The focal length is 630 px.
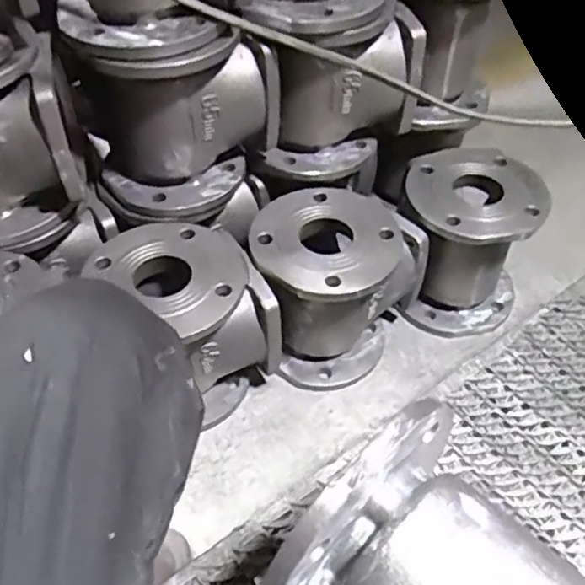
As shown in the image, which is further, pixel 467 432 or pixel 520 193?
pixel 520 193

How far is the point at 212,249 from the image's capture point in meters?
0.731

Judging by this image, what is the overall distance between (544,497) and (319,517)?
28.8 centimetres

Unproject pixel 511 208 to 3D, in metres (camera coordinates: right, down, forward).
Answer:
(0.271, -0.104, 0.777)

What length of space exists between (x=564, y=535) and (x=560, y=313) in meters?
0.235

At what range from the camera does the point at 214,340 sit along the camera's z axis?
71.0 centimetres

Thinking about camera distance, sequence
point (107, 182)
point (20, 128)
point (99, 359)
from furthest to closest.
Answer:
1. point (107, 182)
2. point (20, 128)
3. point (99, 359)

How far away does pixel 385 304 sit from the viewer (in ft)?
2.637

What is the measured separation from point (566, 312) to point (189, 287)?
403 millimetres

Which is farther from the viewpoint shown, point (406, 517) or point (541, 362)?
point (541, 362)

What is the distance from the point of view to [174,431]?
0.359m

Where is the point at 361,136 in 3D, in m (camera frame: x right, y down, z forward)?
(0.092, -0.208, 0.840)

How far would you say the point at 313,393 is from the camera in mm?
829

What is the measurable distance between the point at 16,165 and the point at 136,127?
13.6 cm

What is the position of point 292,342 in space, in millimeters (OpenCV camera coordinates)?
(-1, 65, 814)

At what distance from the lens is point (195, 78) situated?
660 mm

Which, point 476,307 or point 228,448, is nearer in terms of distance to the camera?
point 228,448

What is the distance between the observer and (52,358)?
32.3 cm

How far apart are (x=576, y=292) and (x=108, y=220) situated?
1.830 feet

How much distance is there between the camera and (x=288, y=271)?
0.705m

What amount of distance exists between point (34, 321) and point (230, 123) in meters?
0.461

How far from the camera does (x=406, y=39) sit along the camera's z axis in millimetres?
712

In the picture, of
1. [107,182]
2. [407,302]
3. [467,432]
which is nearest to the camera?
[467,432]
